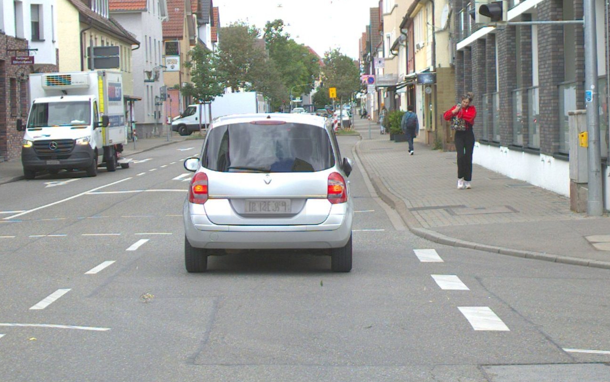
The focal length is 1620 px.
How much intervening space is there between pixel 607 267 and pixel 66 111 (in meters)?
31.2

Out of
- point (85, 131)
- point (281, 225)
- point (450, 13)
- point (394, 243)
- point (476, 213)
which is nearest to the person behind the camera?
point (281, 225)

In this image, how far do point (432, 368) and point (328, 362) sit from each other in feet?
2.10

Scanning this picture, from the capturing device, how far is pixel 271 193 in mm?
14984

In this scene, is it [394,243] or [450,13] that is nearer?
[394,243]

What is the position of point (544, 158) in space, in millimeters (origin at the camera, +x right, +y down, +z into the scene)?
(4577, -623, 30964)

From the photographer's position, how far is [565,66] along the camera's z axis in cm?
2732

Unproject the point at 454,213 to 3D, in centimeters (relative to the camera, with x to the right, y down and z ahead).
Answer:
(216, 32, 2344)

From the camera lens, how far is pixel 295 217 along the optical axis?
15.0 metres

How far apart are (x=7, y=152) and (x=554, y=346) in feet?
141

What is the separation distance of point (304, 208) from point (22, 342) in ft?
15.1

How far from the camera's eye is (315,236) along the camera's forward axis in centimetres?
1496

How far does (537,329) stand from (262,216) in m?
4.22

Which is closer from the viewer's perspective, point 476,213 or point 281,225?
point 281,225

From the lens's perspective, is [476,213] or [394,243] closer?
[394,243]

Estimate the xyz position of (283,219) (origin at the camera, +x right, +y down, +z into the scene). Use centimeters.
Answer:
(-20, 26, 1495)

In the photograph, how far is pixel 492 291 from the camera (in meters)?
14.4

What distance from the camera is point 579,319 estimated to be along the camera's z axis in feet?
39.9

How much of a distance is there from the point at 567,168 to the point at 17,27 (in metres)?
31.1

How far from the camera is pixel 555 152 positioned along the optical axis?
2907 cm

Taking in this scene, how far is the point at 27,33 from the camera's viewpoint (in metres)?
56.4

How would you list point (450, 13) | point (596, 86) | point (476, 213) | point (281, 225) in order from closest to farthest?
point (281, 225), point (476, 213), point (596, 86), point (450, 13)

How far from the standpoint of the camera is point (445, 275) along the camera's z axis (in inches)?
620
